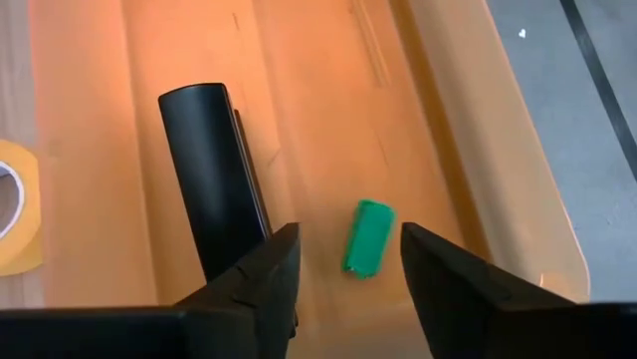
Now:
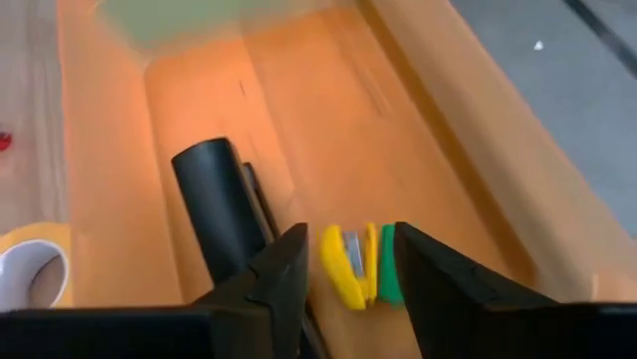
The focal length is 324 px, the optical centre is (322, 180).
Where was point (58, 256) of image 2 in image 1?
[9, 176]
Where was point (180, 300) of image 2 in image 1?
[147, 241]
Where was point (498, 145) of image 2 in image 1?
[485, 139]
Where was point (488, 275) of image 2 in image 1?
on the gripper
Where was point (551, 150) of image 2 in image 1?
[536, 158]
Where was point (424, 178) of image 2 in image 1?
[409, 157]
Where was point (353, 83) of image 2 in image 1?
[357, 42]
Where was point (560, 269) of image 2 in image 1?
[512, 263]
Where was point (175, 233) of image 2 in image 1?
[146, 171]
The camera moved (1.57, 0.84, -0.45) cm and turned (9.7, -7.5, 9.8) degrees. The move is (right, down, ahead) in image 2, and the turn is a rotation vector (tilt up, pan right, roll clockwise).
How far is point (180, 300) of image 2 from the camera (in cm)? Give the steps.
Same point in image 1: (147, 241)
Lens distortion: small
Corrected for the turn = (147, 241) rotated by (-9.7, 7.5, -9.8) degrees = (208, 320)
Disparity in x = 208 − 180 = 28 px
Pixels from centre = 208 − 322 = -114 px
Depth = (focal length × move right − pixels from centre × move ahead) ÷ disparity = (324 × 1.57 − (-114) × (-0.45)) ÷ 28 = (508.68 − 51.3) ÷ 28 = 457.38 ÷ 28 = 16.3 cm
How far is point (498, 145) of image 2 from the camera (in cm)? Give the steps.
Same point in image 1: (485, 139)
Lens distortion: small
Corrected for the turn = (485, 139) rotated by (-9.7, 7.5, -9.8) degrees = (534, 160)
Disparity in x = 534 − 498 = 36 px
Pixels from centre = 534 − 322 = 212 px
Depth = (focal length × move right − pixels from centre × move ahead) ÷ disparity = (324 × 1.57 − 212 × (-0.45)) ÷ 36 = (508.68 − (-95.4)) ÷ 36 = 604.08 ÷ 36 = 16.8 cm
